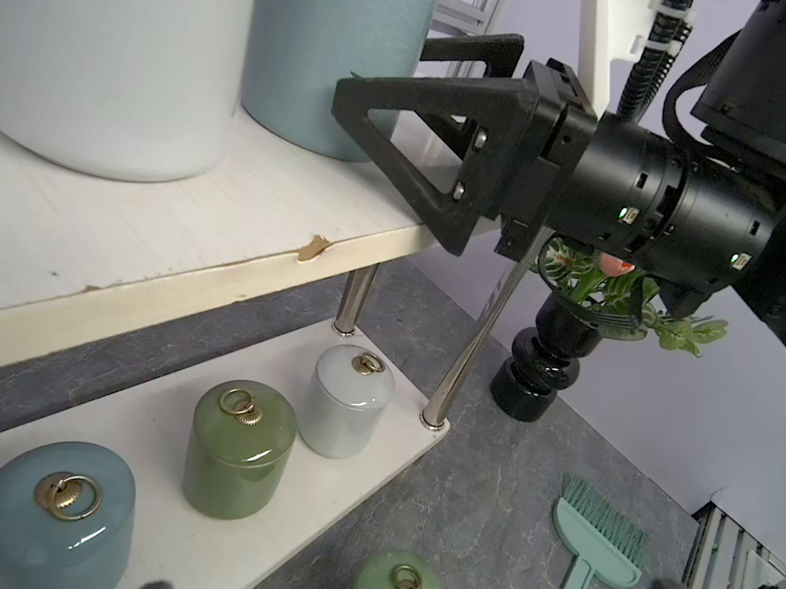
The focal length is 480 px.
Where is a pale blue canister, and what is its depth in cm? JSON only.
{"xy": [55, 504], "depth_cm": 25.8}
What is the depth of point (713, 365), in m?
0.692
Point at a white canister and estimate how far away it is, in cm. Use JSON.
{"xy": [348, 394], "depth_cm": 40.9}
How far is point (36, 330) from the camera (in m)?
0.108
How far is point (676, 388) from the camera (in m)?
0.728
